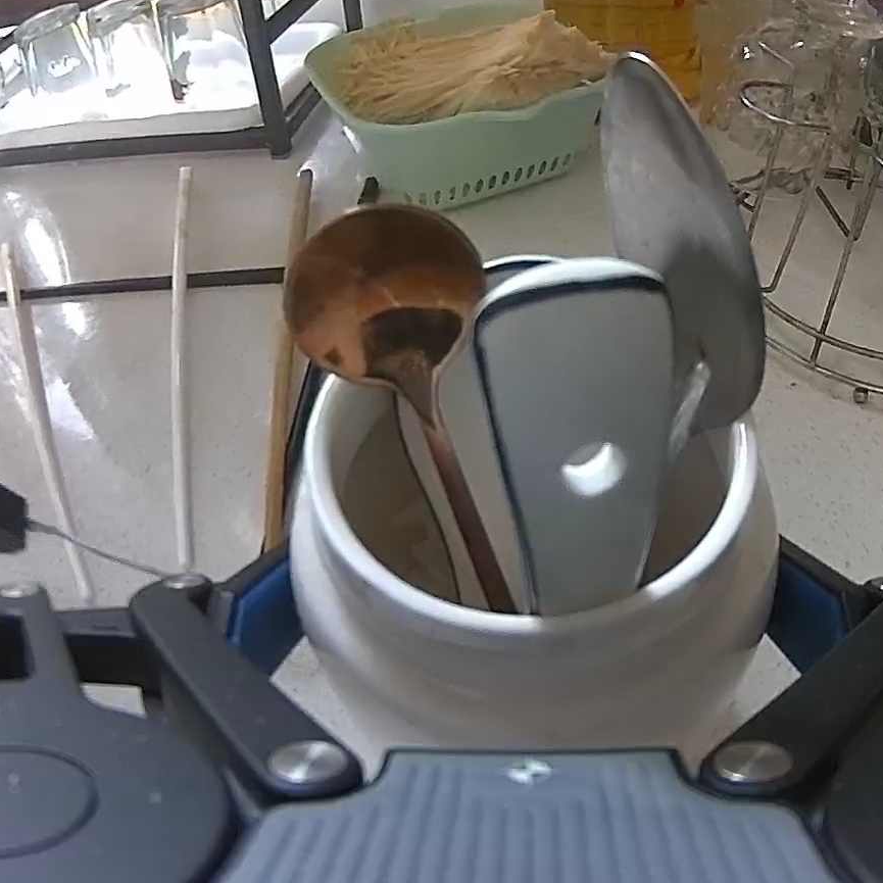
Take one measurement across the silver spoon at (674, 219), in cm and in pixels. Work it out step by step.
True size ≈ 4.9 cm
Opposite edges: (622, 59), (739, 416)
Size in pixels = √((739 − 622)² + (416 − 59)²) = 376 px
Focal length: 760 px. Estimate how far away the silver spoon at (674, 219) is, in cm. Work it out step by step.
Distance = focal length × true size / size in pixels = 760 × 4.9 / 376 = 9.9 cm
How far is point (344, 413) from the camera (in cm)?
10.6
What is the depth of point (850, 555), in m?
0.227
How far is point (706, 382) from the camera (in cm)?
10.0
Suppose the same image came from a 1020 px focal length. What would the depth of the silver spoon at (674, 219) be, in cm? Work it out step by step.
Distance = focal length × true size / size in pixels = 1020 × 4.9 / 376 = 13.3 cm
